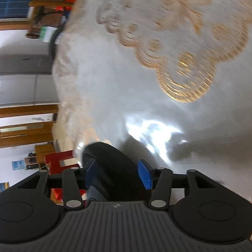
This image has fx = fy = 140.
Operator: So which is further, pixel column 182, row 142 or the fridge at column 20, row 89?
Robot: The fridge at column 20, row 89.
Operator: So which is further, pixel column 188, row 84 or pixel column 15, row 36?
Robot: Pixel column 15, row 36.
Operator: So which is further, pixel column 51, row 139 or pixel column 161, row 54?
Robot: Pixel column 51, row 139.
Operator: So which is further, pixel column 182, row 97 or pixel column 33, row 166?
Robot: Pixel column 33, row 166.
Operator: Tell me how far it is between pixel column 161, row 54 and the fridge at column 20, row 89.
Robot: 2051mm.
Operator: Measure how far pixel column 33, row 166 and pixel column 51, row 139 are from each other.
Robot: 966mm.
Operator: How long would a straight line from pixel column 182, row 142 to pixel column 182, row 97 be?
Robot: 66mm.
